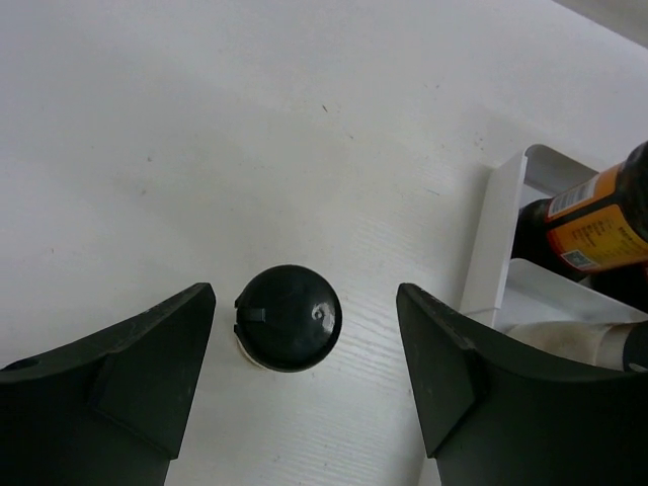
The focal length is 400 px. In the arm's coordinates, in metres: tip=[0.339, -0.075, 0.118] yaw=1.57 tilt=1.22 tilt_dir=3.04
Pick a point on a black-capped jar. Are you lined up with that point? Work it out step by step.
Black-capped jar: at (289, 318)
Spot straight below the gripper: (302, 294)
Error right in the picture: about -0.005 m
Error up in the picture: about -0.009 m
Picture right, in the arm's axes = (cos(yaw), sin(yaw)) = (cos(1.57), sin(1.57)) = (0.001, 1.000)
Picture up, in the arm's axes = (-sin(yaw), cos(yaw)) = (-1.000, 0.001)
Move = error right * picture right + error up * picture up = -0.005 * (0.001, 1.000) + (-0.009) * (-1.000, 0.001) = (0.009, -0.005) m
New position = tip + move = (0.339, -0.075) + (0.009, -0.005) = (0.348, -0.080) m
Length of the move = sqrt(0.009^2 + (-0.005)^2) = 0.010 m
Lined up (within 0.02 m)? 0.010 < 0.02, so yes
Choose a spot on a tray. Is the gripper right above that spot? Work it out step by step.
Tray: at (498, 233)
Spot straight below the gripper: (302, 294)
Error right in the picture: about 0.151 m
Error up in the picture: about 0.063 m
Picture right, in the arm's axes = (cos(yaw), sin(yaw)) = (cos(1.57), sin(1.57)) = (0.001, 1.000)
Picture up, in the arm's axes = (-sin(yaw), cos(yaw)) = (-1.000, 0.001)
Move = error right * picture right + error up * picture up = 0.151 * (0.001, 1.000) + 0.063 * (-1.000, 0.001) = (-0.063, 0.151) m
New position = tip + move = (0.339, -0.075) + (-0.063, 0.151) = (0.276, 0.076) m
Length of the move = sqrt((-0.063)^2 + 0.151^2) = 0.164 m
Lined up (within 0.02 m)? 0.164 >= 0.02, so no
